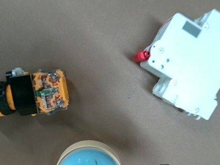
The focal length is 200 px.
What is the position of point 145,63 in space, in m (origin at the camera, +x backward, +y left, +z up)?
(-0.164, -0.029, 0.015)

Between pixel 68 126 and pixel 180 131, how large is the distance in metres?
0.108

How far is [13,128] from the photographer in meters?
0.185

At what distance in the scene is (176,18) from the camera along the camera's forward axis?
0.151 m

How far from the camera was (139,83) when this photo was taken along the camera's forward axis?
187mm

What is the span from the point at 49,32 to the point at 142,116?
0.376ft

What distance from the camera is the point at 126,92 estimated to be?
187mm

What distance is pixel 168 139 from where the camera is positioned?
0.190 meters

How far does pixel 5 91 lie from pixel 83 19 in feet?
0.292

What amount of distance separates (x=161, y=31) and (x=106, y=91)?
0.232 feet

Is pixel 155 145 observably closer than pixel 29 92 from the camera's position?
No

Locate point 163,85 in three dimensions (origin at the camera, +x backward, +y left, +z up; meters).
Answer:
(-0.161, -0.043, -0.002)

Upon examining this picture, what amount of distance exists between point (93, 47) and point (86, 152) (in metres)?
0.093

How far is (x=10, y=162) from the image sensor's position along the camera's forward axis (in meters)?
0.186

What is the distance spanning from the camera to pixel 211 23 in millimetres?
152

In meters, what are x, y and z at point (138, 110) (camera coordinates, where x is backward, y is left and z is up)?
(-0.188, -0.027, -0.027)

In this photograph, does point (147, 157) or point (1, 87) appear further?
point (147, 157)

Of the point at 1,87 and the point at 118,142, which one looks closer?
the point at 1,87

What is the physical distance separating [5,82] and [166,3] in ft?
0.508

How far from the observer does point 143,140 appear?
0.621ft

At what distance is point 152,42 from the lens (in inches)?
7.30
